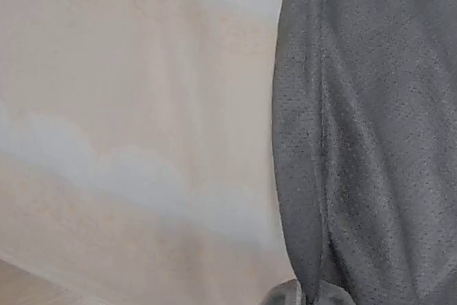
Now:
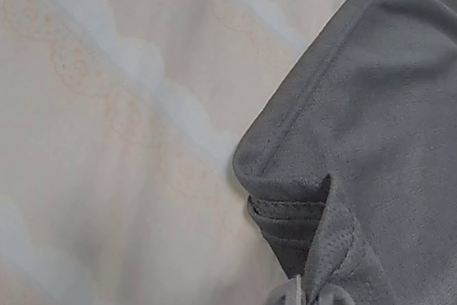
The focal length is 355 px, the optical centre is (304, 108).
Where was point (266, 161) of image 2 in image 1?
[314, 0]
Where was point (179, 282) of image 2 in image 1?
[272, 140]
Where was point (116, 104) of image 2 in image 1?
out of view
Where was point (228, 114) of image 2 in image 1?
out of view
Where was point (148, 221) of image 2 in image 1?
[215, 87]
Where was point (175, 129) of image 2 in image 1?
out of view
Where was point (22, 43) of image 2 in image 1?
out of view
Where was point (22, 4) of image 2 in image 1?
out of view
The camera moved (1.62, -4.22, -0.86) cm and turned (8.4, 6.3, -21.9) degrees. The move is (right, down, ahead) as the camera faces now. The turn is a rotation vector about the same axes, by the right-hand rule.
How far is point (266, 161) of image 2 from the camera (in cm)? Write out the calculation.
Match in image 1: (314, 0)
Lens distortion: small
Corrected for the turn = (314, 0) rotated by (-8.4, -6.3, 21.9) degrees = (305, 58)
Shift in y = 58 - 161 = -103 px
Pixels from centre = 58 - 108 = -50 px
Depth = (focal length · move down - pixels from centre · move ahead) / shift = (355 · (-4.22) - (-50) · (-0.86)) / (-103) = (-1498.1 - 43) / (-103) = -1541.1 / (-103) = 15.0 cm
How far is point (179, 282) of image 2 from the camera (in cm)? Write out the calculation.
Match in image 1: (272, 140)
Lens distortion: too large to triangulate
Estimated depth ≈ 11.2 cm
